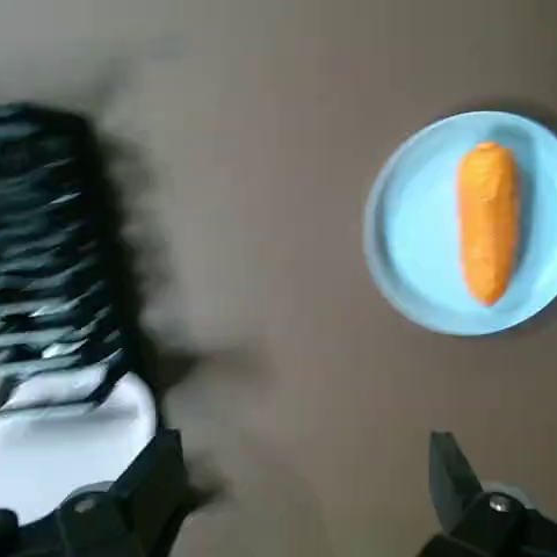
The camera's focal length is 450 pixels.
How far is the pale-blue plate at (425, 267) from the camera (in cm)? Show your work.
Real size ≈ 18.8 cm
Edge pixels: (478, 111), (478, 334)
Size in the image = 334 - 111 = 223 px
Depth = focal length * real size / size in the image = 450 * 18.8 / 223 = 37.9 cm
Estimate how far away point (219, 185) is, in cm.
37.9
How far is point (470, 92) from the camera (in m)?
0.36
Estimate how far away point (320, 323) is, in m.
0.41
